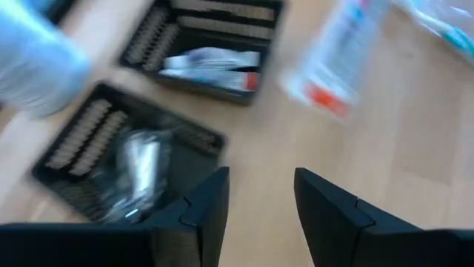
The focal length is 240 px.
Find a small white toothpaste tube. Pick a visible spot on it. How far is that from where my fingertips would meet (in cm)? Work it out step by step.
Where the fingertips would meet: pixel (261, 178), depth ≈ 11.0 cm
Small white toothpaste tube: pixel (206, 58), depth ≈ 26.9 cm
Forward = object depth - fingertip depth = 26.9 - 11.0 = 15.9 cm
Right of the fingertips ≈ -4.7 cm
Down from the fingertips ≈ -10.6 cm
Distance = √(forward² + right² + down²) = √(15.9² + (-4.7)² + (-10.6)²) = 19.7 cm
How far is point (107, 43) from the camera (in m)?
0.334
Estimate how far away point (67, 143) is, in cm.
23.1
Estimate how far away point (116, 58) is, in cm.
24.6
